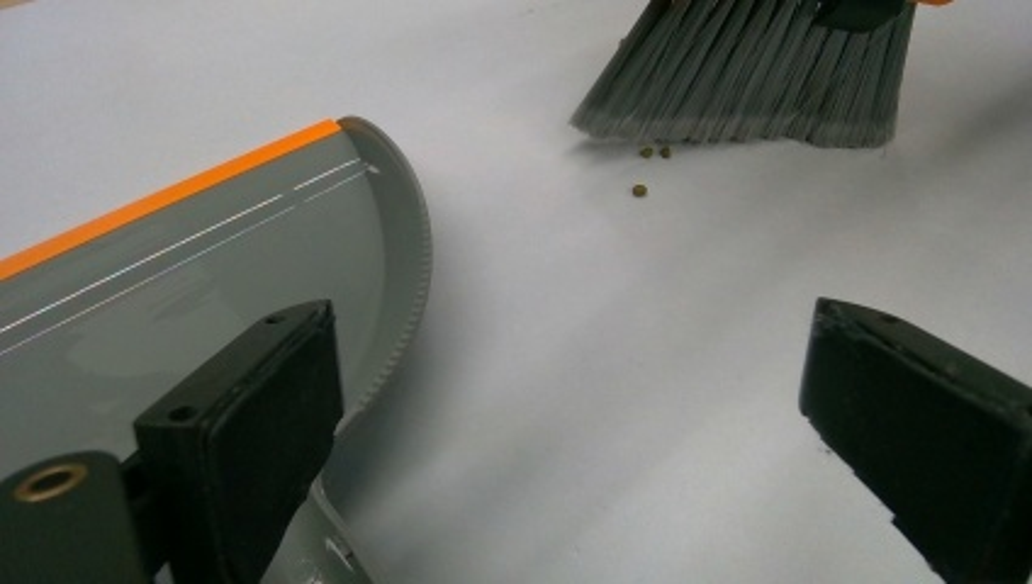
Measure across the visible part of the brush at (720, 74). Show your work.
Physical size ≈ 12.5 cm
Opposite edges: (602, 74), (901, 74)
Size in pixels = 901 − 602 = 299 px
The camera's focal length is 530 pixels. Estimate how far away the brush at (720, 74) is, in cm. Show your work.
Distance = focal length × physical size ÷ size in pixels = 530 × 12.5 ÷ 299 = 22.2 cm
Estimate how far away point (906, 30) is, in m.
0.206
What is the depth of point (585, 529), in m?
0.148
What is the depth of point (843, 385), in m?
0.082
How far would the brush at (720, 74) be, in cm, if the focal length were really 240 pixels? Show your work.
Distance = focal length × physical size ÷ size in pixels = 240 × 12.5 ÷ 299 = 10.0 cm
